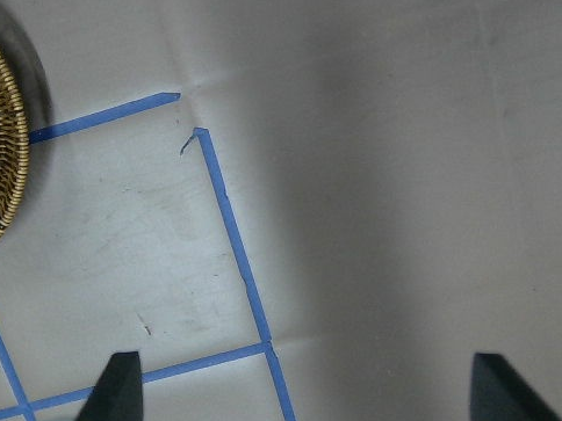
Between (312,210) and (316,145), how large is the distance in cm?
5.6

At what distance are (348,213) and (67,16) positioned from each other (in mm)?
280

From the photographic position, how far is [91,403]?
113 mm

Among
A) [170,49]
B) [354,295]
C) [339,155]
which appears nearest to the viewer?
[170,49]

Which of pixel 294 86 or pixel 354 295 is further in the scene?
pixel 354 295

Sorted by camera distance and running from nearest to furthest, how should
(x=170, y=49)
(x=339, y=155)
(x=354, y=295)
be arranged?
1. (x=170, y=49)
2. (x=339, y=155)
3. (x=354, y=295)

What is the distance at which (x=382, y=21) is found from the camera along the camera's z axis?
0.426 metres

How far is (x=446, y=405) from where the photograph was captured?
1.705 ft

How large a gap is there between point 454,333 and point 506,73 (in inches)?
9.07

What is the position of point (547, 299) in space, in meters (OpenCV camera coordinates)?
(0.236, 0.079, 0.494)

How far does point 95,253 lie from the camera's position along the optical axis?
18.60 inches

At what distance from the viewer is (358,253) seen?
0.478 m

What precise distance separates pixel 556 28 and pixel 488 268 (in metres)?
0.205

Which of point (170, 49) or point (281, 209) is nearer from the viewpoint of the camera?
point (170, 49)

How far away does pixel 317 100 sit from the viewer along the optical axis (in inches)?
17.37

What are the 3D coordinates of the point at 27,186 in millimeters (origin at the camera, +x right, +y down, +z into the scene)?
(-217, -21, 454)

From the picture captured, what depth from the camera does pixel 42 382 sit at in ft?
1.657

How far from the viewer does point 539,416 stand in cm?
10.9

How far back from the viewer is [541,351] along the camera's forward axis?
1.664 ft

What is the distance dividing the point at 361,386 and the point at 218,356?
5.32 inches

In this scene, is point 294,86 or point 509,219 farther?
point 509,219

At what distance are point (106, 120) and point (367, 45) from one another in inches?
8.69

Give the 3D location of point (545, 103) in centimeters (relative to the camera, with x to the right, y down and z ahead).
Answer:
(21.4, -8.7, 44.7)
